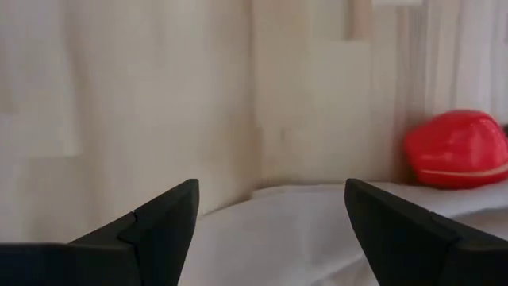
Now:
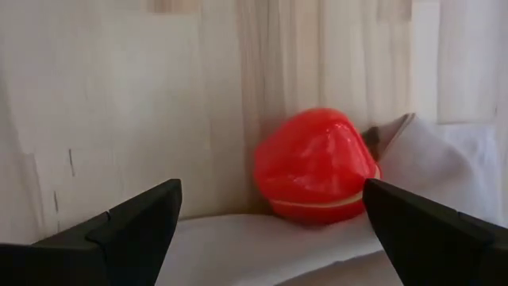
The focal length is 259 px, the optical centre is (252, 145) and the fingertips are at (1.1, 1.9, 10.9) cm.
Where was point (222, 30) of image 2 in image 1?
[386, 54]
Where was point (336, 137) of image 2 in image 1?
[480, 129]
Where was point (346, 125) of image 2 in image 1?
[489, 120]
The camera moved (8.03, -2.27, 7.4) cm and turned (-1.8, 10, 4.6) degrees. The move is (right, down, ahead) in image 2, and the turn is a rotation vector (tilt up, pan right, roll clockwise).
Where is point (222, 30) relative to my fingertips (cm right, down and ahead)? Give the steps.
Same point in image 1: (386, 54)
Lens distortion: small
Corrected for the turn = (386, 54) rotated by (1.8, -10, -4.6) degrees = (327, 43)
Disparity in x = 327 - 222 = 105 px
Pixels from centre = 327 - 252 = 75 px
Depth = (focal length * move right - pixels from centre * move ahead) / disparity = (259 * 8.03 - 75 * 7.4) / 105 = (2079.77 - 555) / 105 = 1524.77 / 105 = 14.5 cm
Right of the camera = (x - centre x) * depth / focal length = (222 - 252) * 14.5 / 259 = -1.7 cm
Down from the camera = (y - centre y) * depth / focal length = (30 - 145) * 14.5 / 259 = -6.4 cm
Offset = (right, down, depth) - fingertips = (-1.7, -6.4, 14.5) - (1.1, 1.9, 10.9) = (-2.8, -8.3, 3.6) cm
Between the fingers? no
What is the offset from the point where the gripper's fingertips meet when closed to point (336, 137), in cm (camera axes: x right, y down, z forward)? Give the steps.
Same point in image 1: (480, 129)
Lens distortion: small
Corrected for the turn = (480, 129) rotated by (1.8, -10, -4.6) degrees = (408, 109)
Disparity in x = 408 - 336 = 72 px
Pixels from centre = 408 - 252 = 156 px
Depth = (focal length * move right - pixels from centre * move ahead) / disparity = (259 * 8.03 - 156 * 7.4) / 72 = (2079.77 - 1154.4) / 72 = 925.37 / 72 = 12.9 cm
Right of the camera = (x - centre x) * depth / focal length = (336 - 252) * 12.9 / 259 = 4.2 cm
Down from the camera = (y - centre y) * depth / focal length = (137 - 145) * 12.9 / 259 = -0.4 cm
Offset = (right, down, depth) - fingertips = (4.2, -0.4, 12.9) - (1.1, 1.9, 10.9) = (3.1, -2.3, 2.0) cm
Between the fingers? no
